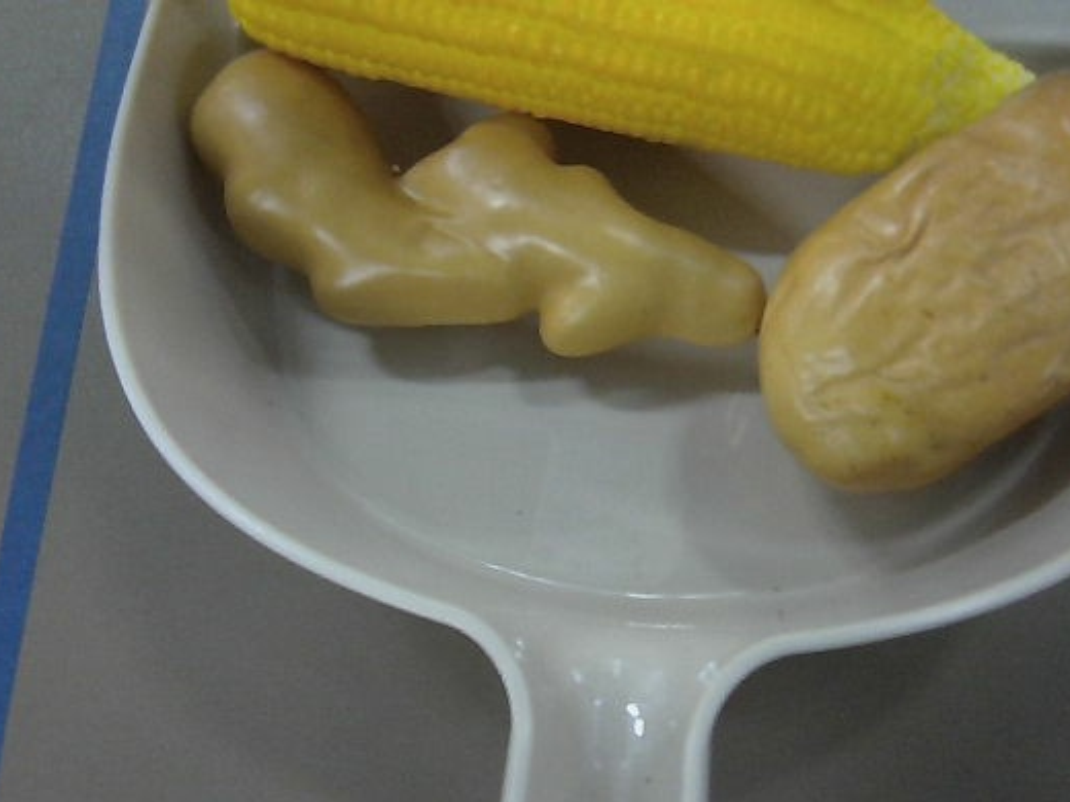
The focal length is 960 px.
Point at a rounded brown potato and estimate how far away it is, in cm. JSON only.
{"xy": [1005, 262], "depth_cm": 16.1}
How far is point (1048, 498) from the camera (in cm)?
19.3
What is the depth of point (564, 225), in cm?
19.7
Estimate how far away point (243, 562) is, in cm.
22.3
